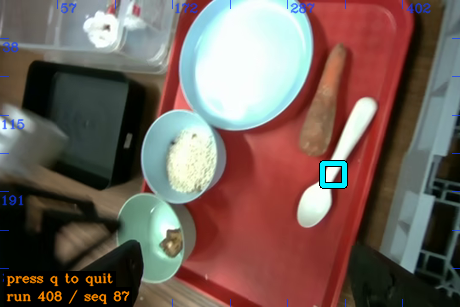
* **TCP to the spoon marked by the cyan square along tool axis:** 19.9 centimeters
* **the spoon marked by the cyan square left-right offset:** 9.7 centimeters to the right
